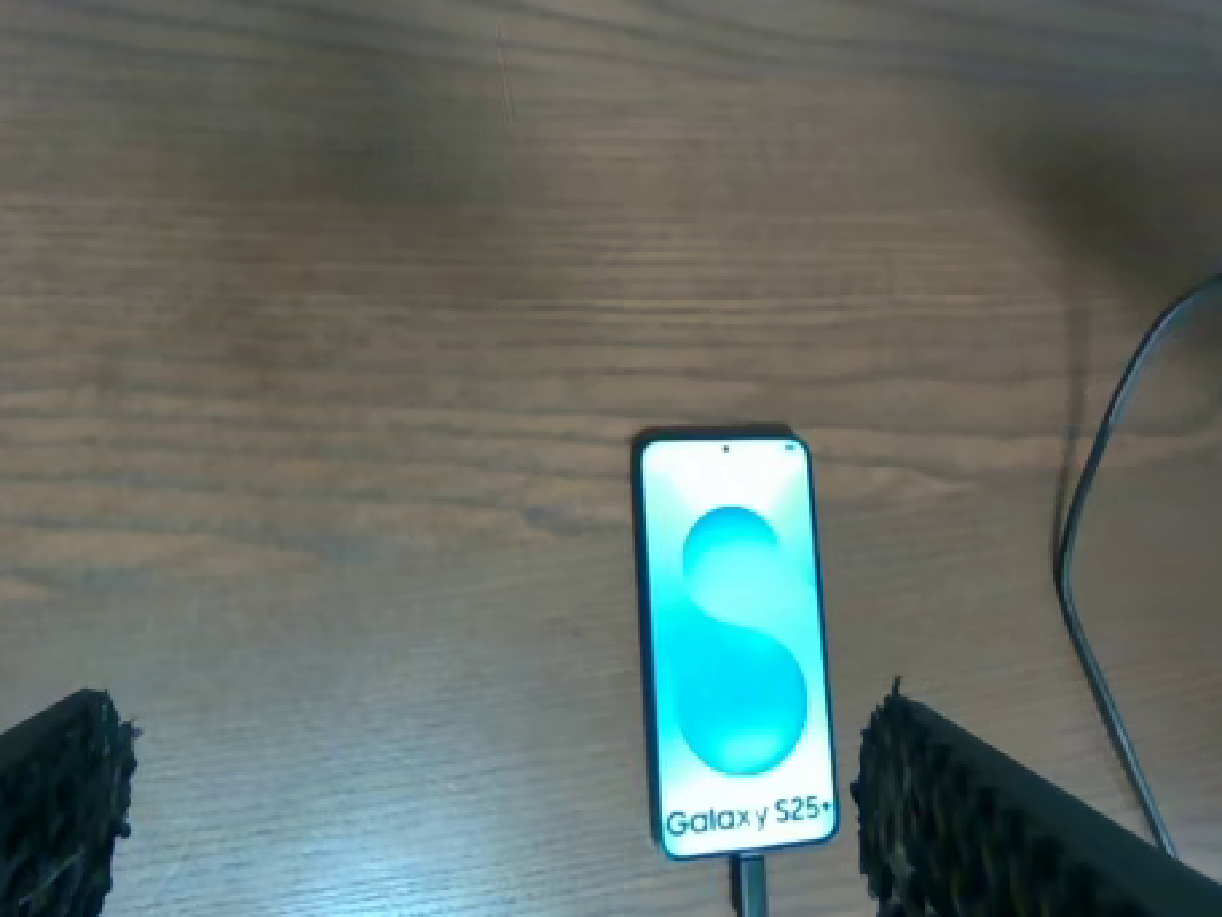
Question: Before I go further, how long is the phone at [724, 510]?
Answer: It comes to about 0.157 m.

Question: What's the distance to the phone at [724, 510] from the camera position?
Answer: I'd estimate 0.340 m.

